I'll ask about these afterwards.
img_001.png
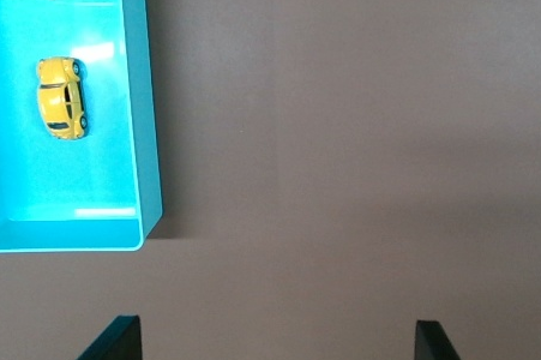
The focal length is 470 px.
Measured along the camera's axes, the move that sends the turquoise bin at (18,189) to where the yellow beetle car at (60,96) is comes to 0.092 metres to the right, 0.116 metres up and 0.063 metres back.
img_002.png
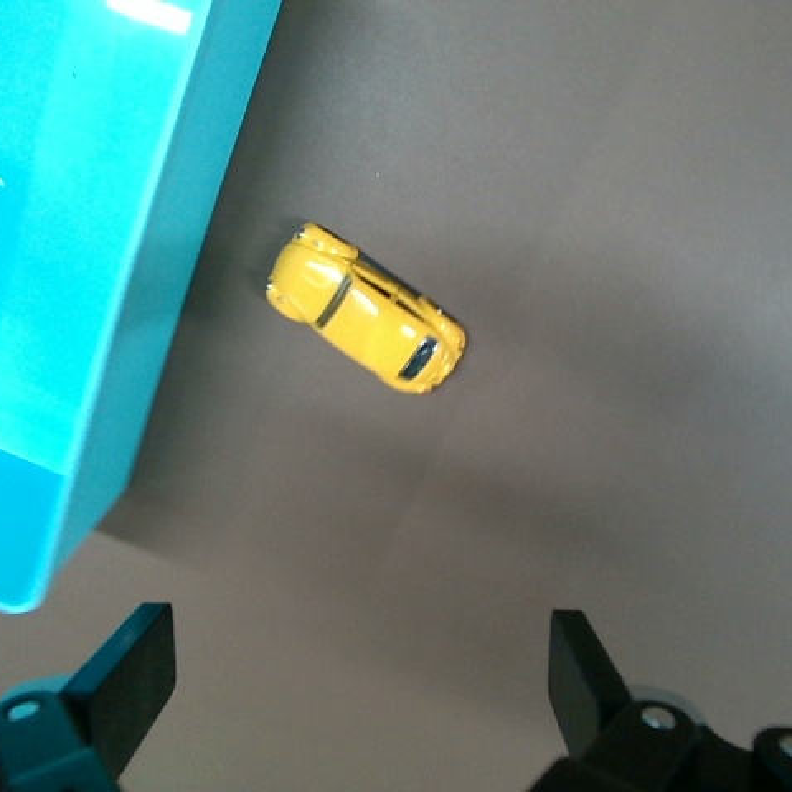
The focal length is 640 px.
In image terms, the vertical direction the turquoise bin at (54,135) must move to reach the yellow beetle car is down.
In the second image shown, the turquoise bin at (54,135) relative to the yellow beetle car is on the left.
